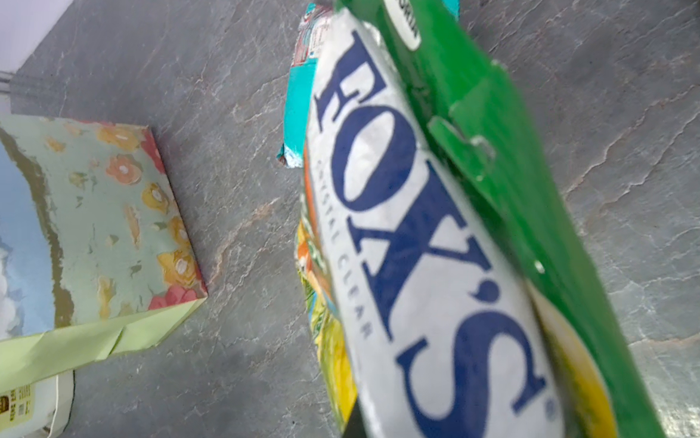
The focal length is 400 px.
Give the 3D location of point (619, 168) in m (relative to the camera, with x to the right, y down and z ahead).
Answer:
(0.153, -0.027, 0.208)

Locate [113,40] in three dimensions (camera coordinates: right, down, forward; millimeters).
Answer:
(-311, -226, 554)

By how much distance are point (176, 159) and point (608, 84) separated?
0.43 meters

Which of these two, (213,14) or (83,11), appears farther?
(83,11)

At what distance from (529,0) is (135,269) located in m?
0.38

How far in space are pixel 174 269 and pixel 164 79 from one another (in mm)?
212

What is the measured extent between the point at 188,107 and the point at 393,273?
0.45 meters

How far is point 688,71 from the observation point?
0.606ft

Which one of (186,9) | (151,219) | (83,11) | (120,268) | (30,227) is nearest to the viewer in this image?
(30,227)

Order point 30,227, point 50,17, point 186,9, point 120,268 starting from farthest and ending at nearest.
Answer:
point 50,17, point 186,9, point 120,268, point 30,227

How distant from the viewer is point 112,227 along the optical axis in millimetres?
388

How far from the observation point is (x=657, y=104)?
195 mm

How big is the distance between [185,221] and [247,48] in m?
0.19

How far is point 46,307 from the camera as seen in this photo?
0.34 meters

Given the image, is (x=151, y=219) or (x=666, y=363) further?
(x=151, y=219)

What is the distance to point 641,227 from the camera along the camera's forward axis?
0.671 ft

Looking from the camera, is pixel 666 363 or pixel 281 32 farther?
pixel 281 32

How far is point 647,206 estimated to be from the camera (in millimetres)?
202

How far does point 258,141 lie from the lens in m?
0.39

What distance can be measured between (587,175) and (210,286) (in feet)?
1.19

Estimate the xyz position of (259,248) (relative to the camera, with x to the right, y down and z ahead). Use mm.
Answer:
(-80, 23, 391)

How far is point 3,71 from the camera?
2.627ft

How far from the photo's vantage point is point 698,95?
18.3cm
